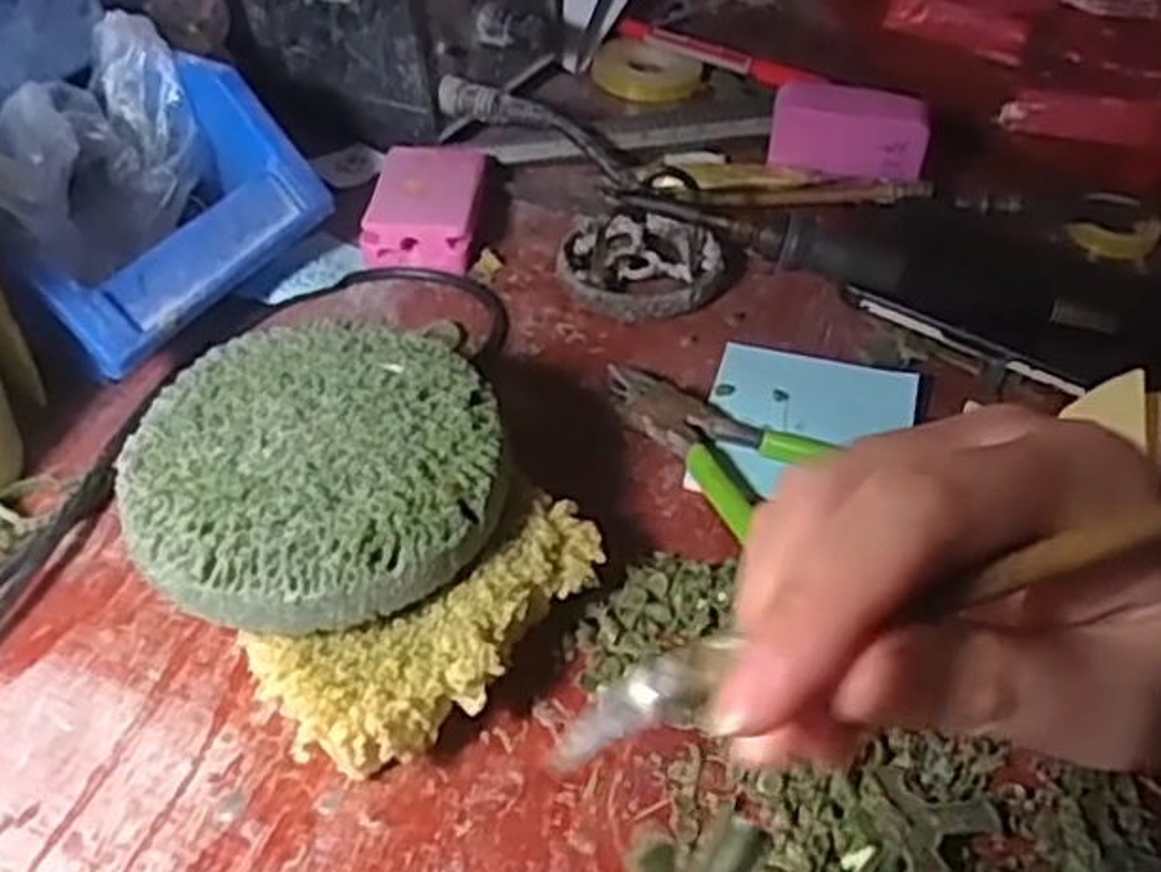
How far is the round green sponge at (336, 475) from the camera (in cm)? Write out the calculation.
Edge pixels: (114, 478), (510, 475)
Real span ≈ 11.2 cm
Span in pixels = sqrt((510 - 114)^2 + (478 - 475)^2) = 396 px
Focal length ≈ 1090 px
Depth = focal length * real span / span in pixels = 1090 * 11.2 / 396 = 30.8 cm
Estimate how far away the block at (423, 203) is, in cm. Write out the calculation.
Edge pixels: (363, 215), (479, 215)
Real span ≈ 5.2 cm
Span in pixels = 479 - 363 = 116 px
Depth = focal length * real span / span in pixels = 1090 * 5.2 / 116 = 48.9 cm
